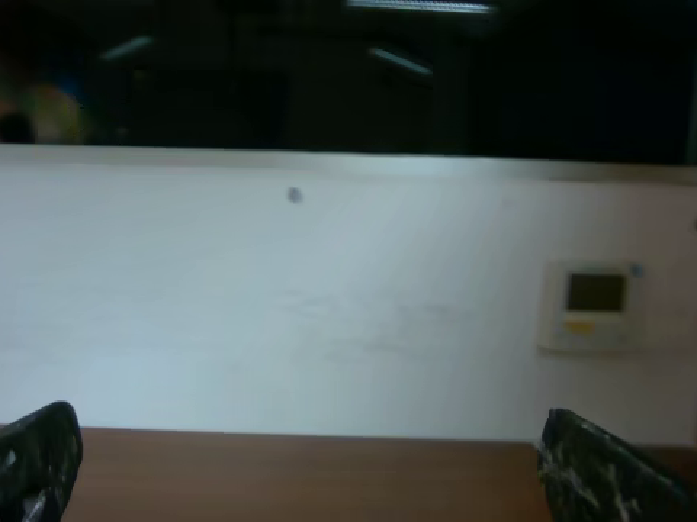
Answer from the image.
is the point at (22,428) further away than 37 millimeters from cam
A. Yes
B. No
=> A
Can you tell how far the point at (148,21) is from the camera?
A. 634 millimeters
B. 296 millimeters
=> A
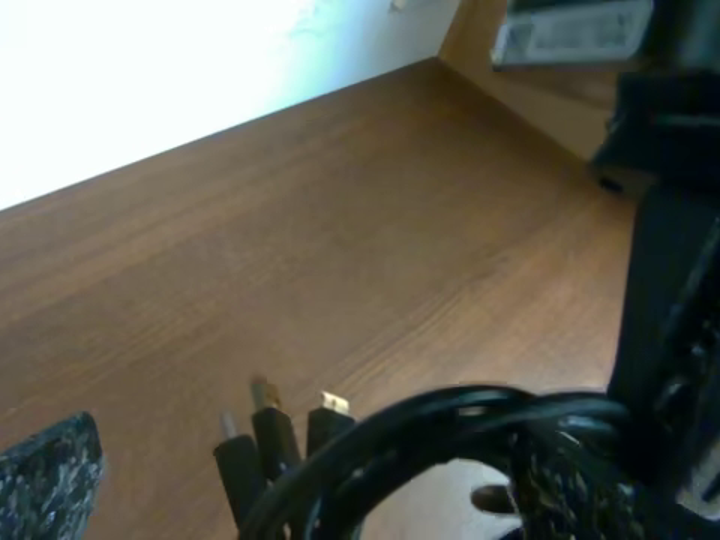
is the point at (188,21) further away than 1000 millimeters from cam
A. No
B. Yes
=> A
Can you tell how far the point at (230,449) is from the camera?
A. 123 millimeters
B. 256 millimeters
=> A
